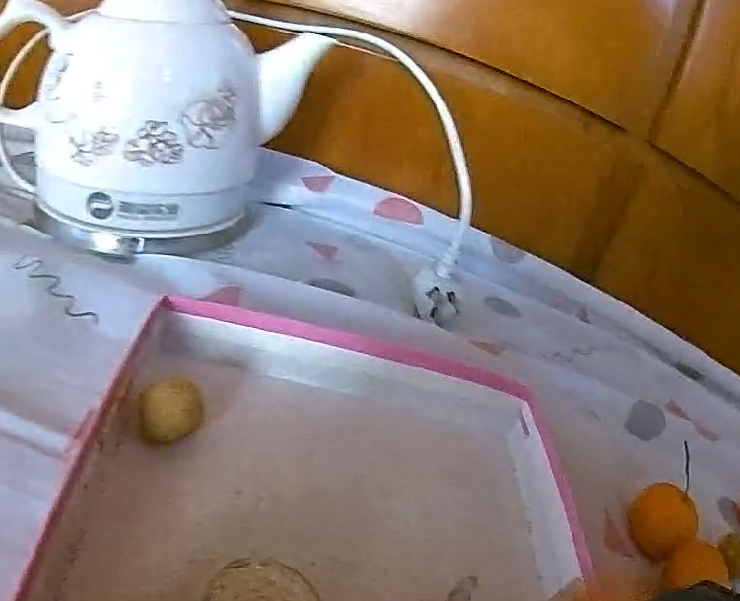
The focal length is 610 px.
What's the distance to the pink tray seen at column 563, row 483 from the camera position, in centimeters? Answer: The pink tray seen at column 563, row 483 sits about 24.5 centimeters away.
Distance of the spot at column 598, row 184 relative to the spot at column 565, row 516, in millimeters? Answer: Approximately 338 millimeters.
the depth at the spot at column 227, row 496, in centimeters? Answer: 21.0 centimeters.
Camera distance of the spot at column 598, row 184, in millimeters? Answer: About 487 millimeters from the camera.
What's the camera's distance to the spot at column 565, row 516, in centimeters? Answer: The depth is 22.9 centimeters.
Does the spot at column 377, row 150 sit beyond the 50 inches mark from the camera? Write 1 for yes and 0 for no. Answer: 0
